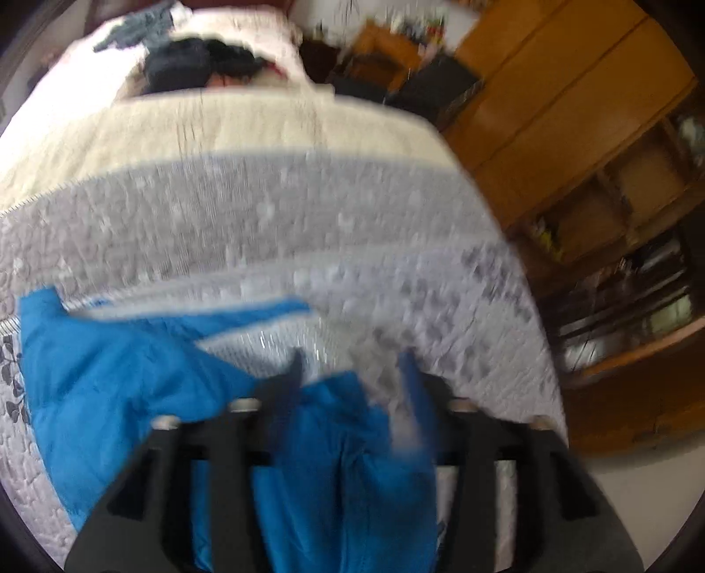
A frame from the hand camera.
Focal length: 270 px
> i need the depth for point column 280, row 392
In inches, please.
Roughly 3.3 inches.
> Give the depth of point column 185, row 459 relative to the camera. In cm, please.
Roughly 5.6 centimeters from the viewpoint.
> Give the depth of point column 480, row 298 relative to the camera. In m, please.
The depth is 0.369 meters.
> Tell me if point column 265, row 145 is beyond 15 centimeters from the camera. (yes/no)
Yes
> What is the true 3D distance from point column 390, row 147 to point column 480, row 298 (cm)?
It's about 29.0 centimeters.
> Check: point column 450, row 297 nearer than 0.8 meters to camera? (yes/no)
Yes
